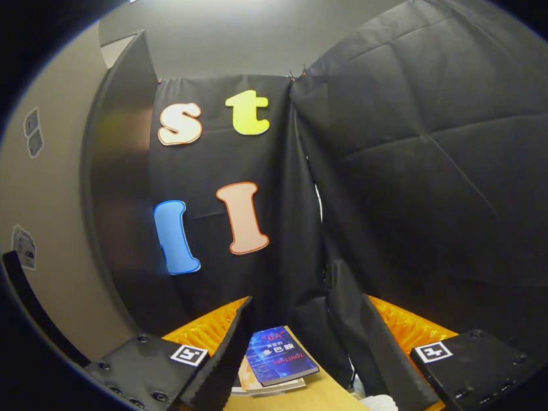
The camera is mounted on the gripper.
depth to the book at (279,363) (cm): 43.6
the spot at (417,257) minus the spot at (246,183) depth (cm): -43.2
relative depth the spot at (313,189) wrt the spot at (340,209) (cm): 15.5
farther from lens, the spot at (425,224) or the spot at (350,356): spot at (350,356)
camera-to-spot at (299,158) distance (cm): 91.4
